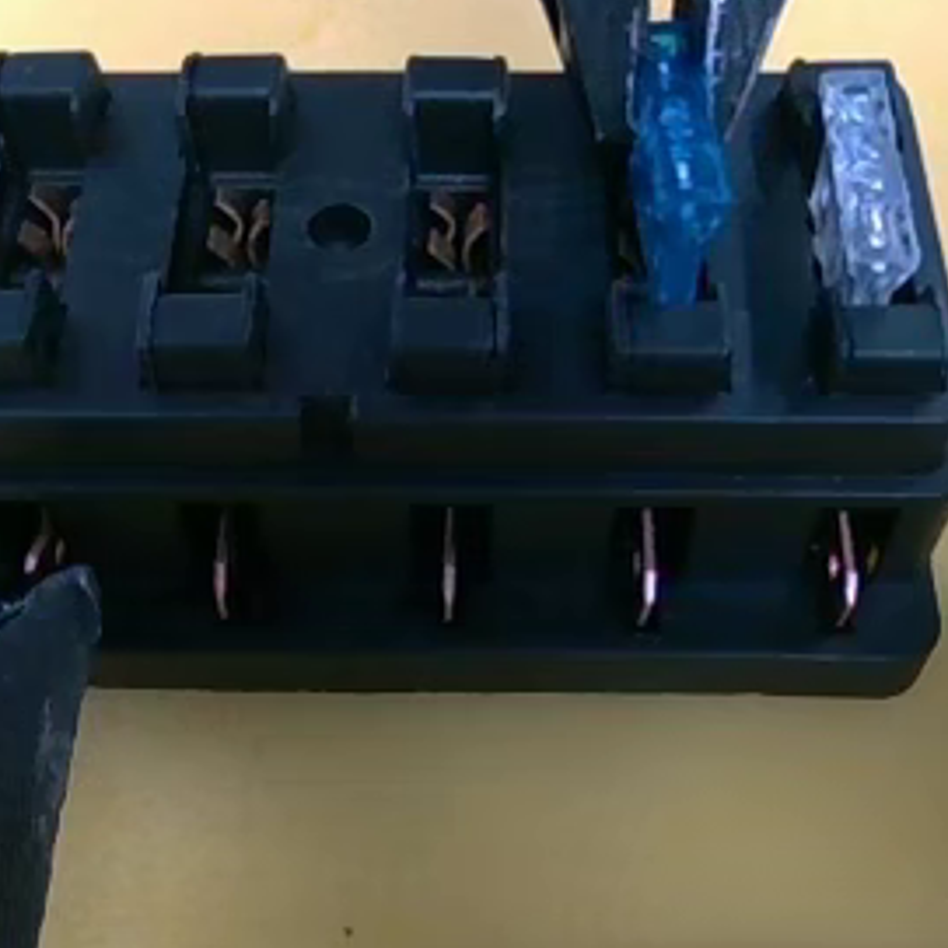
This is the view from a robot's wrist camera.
**Knock the blue fuse @ 673,194 into the grey fuse @ 858,194: which way does the grey fuse @ 858,194 go on camera, left or right?**
Right

**Cropping steadily from the left border, which object starts losing pixels first: the grey fuse @ 858,194 or the blue fuse @ 673,194?**
The blue fuse

